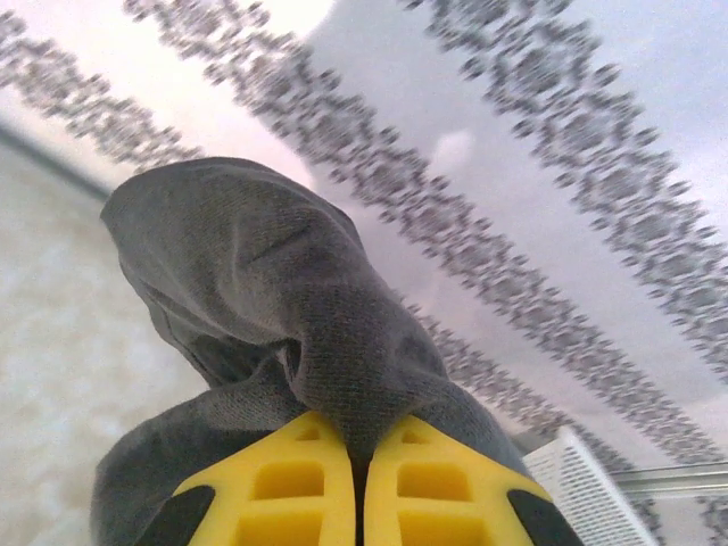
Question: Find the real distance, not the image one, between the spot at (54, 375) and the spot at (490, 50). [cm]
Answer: 38.1cm.

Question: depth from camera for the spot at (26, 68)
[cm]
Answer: 33.3cm.

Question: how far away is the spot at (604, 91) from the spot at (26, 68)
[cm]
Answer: 41.4cm.

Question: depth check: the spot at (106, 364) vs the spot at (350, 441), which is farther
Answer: The spot at (106, 364).

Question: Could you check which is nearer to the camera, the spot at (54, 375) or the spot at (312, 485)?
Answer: The spot at (312, 485).

